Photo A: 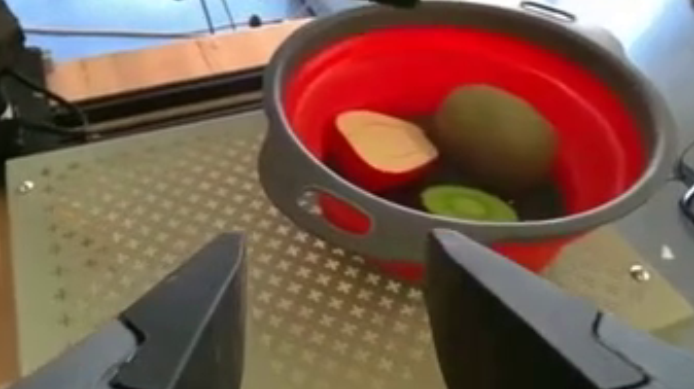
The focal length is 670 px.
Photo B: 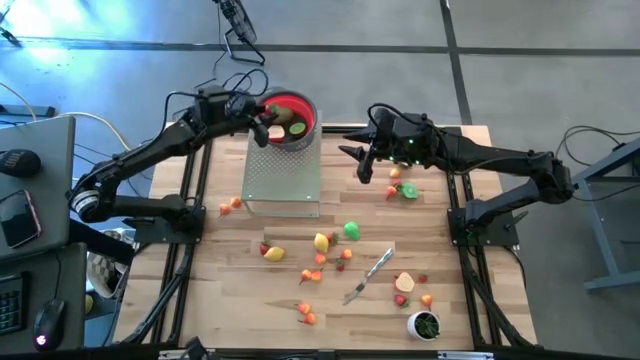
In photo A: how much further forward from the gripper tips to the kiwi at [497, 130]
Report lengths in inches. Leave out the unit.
9.9
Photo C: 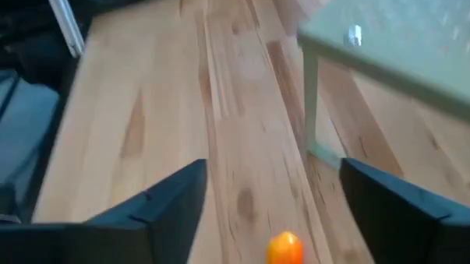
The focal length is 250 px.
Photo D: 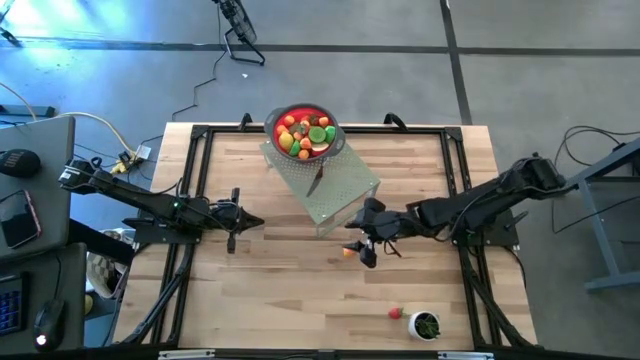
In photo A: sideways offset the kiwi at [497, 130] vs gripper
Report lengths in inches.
right: 4.2
